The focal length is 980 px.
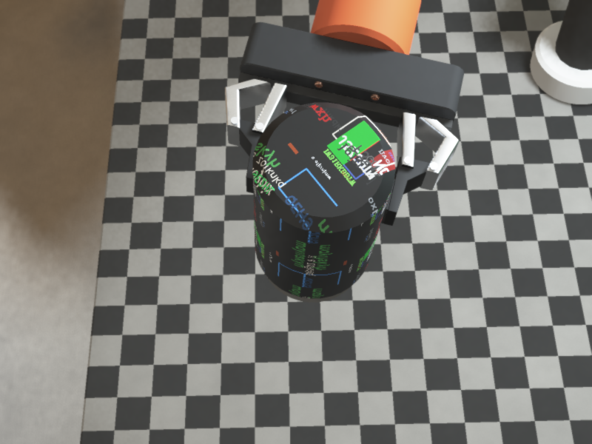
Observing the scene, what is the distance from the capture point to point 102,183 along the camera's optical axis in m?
1.999

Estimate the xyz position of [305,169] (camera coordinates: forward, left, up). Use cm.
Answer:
(49.2, -0.5, 2.7)

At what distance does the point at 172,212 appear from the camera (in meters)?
0.964

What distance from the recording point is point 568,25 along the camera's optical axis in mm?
984

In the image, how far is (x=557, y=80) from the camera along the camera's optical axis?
39.83 inches

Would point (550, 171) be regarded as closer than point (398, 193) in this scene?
No

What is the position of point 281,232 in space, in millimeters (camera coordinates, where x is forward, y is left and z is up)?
(506, 7, -6)

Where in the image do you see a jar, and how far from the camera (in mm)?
(319, 198), 486 mm

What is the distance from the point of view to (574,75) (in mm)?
1010

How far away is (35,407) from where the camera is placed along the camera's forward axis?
1.741 m

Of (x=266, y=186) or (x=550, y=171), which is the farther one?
(x=550, y=171)

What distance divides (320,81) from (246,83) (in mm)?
43

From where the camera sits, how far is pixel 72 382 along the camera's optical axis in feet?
5.793

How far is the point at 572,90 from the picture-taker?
3.322ft

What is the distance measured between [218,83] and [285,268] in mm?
532

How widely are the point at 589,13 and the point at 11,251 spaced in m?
1.307

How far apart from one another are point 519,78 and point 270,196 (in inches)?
24.98

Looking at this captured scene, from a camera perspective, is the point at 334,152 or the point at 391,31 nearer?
the point at 334,152
